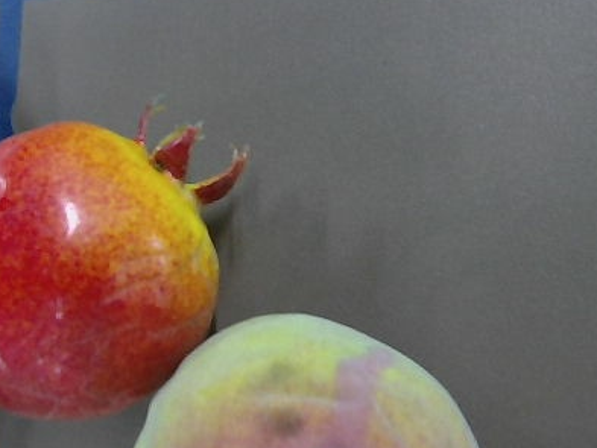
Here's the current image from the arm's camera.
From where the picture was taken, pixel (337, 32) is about 21.8 centimeters away.
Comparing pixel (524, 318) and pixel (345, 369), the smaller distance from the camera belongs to pixel (345, 369).
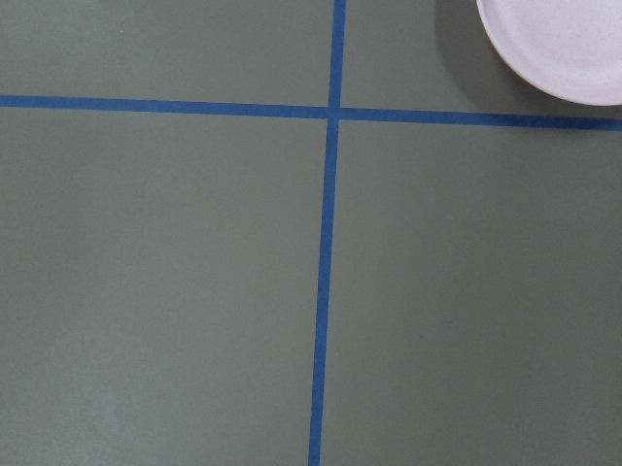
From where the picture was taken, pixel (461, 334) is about 37.9 centimeters away.
